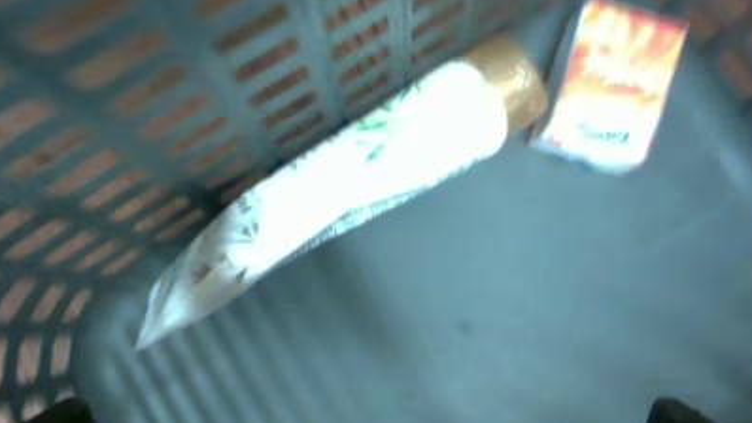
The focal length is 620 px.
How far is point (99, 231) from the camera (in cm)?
25.1
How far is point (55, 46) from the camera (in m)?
0.15
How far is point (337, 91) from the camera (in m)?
0.26
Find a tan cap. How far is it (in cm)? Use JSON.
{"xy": [512, 84], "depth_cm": 28.6}
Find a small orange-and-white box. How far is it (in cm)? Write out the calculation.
Position in the image: (613, 78)
Edges: (584, 163), (636, 7)
Apparent span = √((636 - 584)² + (163 - 7)²) = 164 px
Physical span ≈ 8.2 cm
Depth = focal length × physical span / apparent span = 620 × 8.2 / 164 = 31.0 cm
